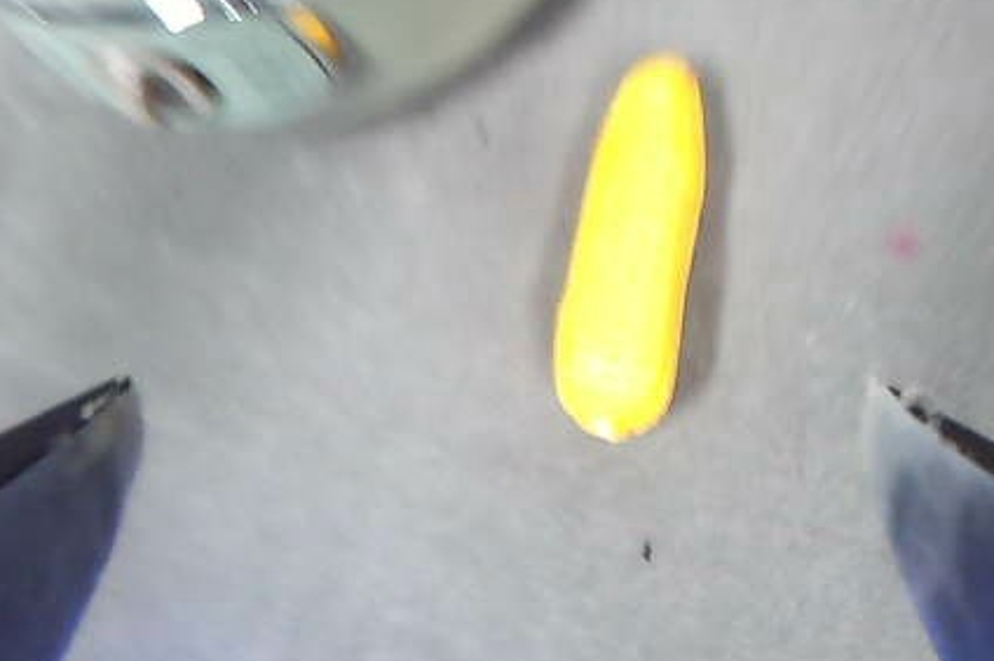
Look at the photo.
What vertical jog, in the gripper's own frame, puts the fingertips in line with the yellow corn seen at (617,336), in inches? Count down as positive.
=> 3.6
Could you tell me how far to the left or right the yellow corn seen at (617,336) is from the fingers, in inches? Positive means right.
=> 1.2
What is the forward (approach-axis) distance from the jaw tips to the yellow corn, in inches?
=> 7.5
